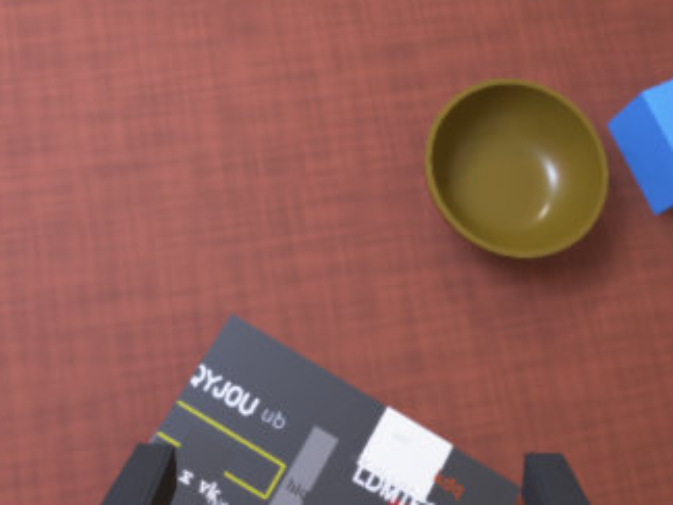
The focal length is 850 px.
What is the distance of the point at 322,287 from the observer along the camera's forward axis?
407mm

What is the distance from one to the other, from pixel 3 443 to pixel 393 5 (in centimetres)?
28.7

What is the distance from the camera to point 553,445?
0.40m

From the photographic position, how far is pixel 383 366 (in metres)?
0.40

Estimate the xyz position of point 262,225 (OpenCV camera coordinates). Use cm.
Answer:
(-3.5, -1.3, 41.1)

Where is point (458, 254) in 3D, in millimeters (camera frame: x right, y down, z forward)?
(60, 1, 419)

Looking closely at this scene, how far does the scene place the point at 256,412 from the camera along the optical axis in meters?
0.36

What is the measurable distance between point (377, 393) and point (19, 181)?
0.641 feet

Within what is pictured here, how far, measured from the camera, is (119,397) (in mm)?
384

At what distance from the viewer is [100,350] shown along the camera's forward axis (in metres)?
0.39

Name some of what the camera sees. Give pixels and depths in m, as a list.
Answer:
- bowl (516, 169): 0.430 m

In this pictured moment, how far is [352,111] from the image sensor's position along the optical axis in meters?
0.43

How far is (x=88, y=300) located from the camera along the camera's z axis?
15.48 inches

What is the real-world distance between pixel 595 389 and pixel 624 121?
0.449 feet
